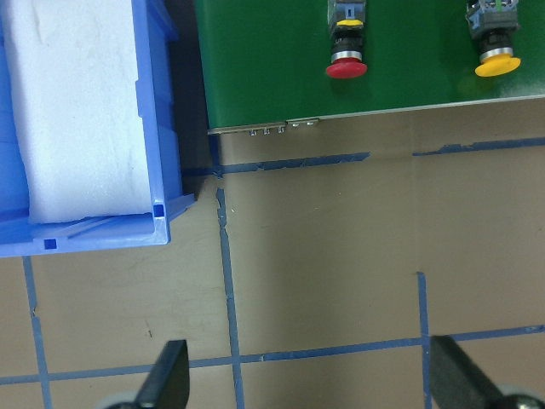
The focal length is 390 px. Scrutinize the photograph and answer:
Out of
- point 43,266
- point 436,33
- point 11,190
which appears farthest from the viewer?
point 43,266

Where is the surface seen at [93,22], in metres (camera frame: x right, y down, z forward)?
(-0.194, -0.196, 0.421)

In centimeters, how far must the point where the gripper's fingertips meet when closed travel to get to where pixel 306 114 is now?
28.0

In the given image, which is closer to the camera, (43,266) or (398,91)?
(398,91)

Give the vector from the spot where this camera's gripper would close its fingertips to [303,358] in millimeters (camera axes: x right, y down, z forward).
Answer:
(24, 134, 336)

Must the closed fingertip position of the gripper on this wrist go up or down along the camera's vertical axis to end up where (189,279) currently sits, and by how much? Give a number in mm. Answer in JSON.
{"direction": "down", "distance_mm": 33}

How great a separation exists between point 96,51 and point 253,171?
213 mm

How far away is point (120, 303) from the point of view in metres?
0.48

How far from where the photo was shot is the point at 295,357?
0.50 metres

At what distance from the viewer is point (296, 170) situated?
18.64 inches

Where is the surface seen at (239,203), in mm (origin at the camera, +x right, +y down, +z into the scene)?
(-42, -3, 475)

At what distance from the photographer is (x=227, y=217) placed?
1.562 ft

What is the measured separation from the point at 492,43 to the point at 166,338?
1.568ft

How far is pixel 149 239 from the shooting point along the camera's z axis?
1.101 feet

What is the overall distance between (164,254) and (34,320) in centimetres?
18.0

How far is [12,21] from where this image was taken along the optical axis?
41.9 centimetres

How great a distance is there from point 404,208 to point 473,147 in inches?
4.34

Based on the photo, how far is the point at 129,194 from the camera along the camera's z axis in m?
0.44

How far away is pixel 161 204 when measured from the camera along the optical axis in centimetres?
33.4

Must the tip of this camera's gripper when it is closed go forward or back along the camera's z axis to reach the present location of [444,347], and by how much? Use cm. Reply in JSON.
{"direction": "back", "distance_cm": 2.7}

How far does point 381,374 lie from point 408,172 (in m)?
0.26

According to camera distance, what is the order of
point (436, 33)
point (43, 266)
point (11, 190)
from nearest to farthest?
point (436, 33) → point (11, 190) → point (43, 266)

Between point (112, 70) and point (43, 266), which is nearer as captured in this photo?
point (112, 70)

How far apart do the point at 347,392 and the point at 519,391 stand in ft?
0.73

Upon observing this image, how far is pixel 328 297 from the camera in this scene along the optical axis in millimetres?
490

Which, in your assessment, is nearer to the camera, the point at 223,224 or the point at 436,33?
the point at 436,33

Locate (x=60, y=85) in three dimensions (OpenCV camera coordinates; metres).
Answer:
(-0.232, -0.130, 0.425)
